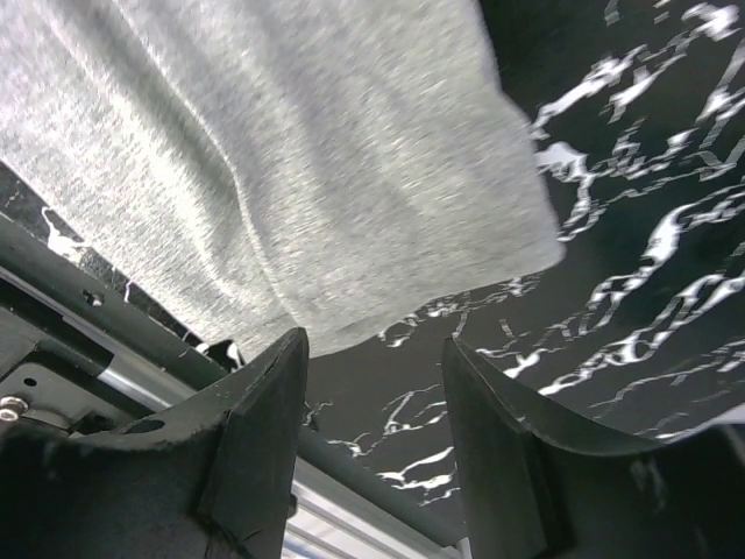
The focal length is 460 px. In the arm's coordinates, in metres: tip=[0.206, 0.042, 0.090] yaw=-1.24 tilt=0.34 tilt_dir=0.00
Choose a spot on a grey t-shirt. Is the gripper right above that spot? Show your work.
Grey t-shirt: pixel (311, 163)
Going straight down, the gripper lands at: (355, 247)
Error right in the picture ~ -0.016 m
Error up in the picture ~ 0.038 m
Picture right, in the arm's axes = (cos(yaw), sin(yaw)) = (cos(-1.24), sin(-1.24)) = (0.325, -0.946)
Picture up, in the arm's axes = (-sin(yaw), cos(yaw)) = (0.946, 0.325)
Move = error right * picture right + error up * picture up = -0.016 * (0.325, -0.946) + 0.038 * (0.946, 0.325) = (0.031, 0.027) m
Target = tip + move = (0.206, 0.042) + (0.031, 0.027) = (0.237, 0.069) m
Length of the move = sqrt(0.031**2 + 0.027**2) = 0.041 m
Lined up (within 0.02 m)? 0.041 >= 0.02, so no
